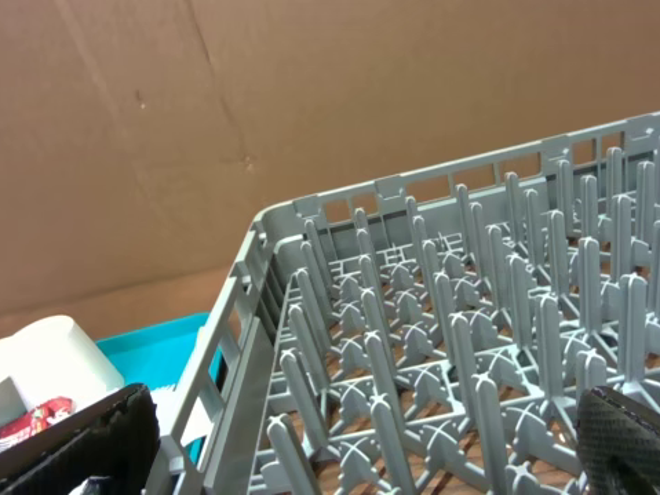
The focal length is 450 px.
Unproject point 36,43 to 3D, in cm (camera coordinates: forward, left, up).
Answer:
(54.8, 34.2, 23.9)

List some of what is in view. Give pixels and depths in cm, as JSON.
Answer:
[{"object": "rack", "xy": [509, 342], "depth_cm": 34.6}]

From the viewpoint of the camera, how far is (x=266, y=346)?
0.40 meters

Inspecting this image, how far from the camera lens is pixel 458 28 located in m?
0.51

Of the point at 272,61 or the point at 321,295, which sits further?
the point at 272,61

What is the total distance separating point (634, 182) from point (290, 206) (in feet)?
1.27

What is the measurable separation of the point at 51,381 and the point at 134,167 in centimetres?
30.4

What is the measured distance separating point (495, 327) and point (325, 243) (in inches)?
9.19

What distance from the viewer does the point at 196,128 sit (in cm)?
58.2

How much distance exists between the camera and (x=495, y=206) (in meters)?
0.49

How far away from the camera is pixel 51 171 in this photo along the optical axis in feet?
2.03

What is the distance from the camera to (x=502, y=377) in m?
0.32

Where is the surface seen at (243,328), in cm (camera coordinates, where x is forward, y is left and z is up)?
(36.6, 6.9, -6.5)

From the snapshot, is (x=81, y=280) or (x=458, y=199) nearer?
(x=458, y=199)

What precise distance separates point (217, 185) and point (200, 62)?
6.05 inches

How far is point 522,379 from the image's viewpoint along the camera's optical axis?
0.986 ft

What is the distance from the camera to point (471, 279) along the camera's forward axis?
44.8 centimetres

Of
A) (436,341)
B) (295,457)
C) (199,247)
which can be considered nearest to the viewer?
(295,457)
